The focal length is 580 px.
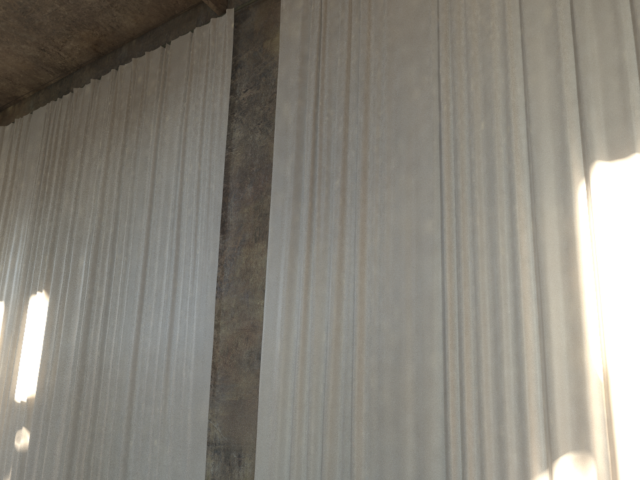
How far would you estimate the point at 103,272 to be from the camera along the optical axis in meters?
10.1

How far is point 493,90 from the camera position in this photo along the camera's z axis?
696cm

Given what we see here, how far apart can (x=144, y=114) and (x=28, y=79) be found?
14.1ft

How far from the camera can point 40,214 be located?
11.8 metres

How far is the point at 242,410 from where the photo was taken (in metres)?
7.71

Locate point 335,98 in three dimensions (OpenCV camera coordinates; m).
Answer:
(0.22, -1.91, 8.38)

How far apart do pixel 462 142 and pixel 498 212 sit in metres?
1.03

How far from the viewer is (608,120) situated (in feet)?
20.1

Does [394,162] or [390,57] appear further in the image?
[390,57]

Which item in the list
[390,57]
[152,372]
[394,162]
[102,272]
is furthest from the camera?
[102,272]

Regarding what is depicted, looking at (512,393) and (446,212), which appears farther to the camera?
(446,212)

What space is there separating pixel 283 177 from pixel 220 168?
1319 mm

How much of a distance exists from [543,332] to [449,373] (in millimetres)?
1045

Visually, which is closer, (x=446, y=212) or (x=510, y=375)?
(x=510, y=375)

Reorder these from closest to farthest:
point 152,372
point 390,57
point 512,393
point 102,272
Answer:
point 512,393
point 390,57
point 152,372
point 102,272

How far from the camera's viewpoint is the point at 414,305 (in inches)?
262

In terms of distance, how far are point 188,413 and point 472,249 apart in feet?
14.7

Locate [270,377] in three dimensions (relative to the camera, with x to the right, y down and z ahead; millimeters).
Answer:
(-644, 1769, 7429)

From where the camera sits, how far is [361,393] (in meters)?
6.63

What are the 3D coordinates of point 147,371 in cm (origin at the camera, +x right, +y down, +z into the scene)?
(-261, 198, 869)

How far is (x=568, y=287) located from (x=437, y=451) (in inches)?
84.6

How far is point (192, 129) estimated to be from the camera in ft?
32.3

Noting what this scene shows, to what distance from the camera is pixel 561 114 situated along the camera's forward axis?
6.41 m
